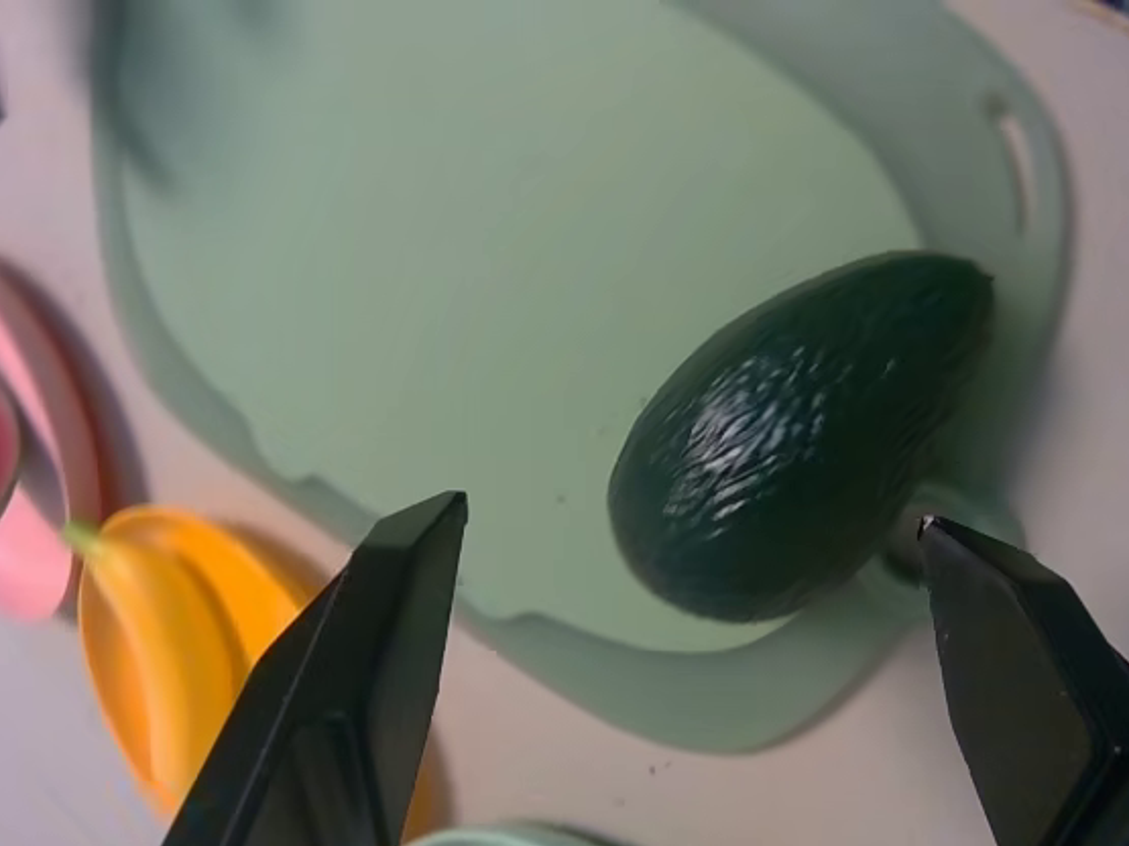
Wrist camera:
Suppose someone exchanges the positions of the banana and the fruit at (x=769, y=468); where would the fruit at (x=769, y=468) sit relative to the banana in the photo, right or left?
Answer:
Left
Which would survive longer if the image were gradually cropped from the left: the banana or the fruit at (x=769, y=468)?
Answer:
The fruit
For a time-of-flight sensor at the lens, would the banana or the fruit at (x=769, y=468) return its echo earlier? Answer the banana or the fruit at (x=769, y=468).
Answer:
The fruit
Where would you grab the pink plate at (x=27, y=570), its left or right side, to pull it in toward the middle of the image?
Answer:
Right
To tow the yellow plate at (x=257, y=594) further from the centre of the photo, which side of it should the rope be tied to, left or right?
Answer:
Left
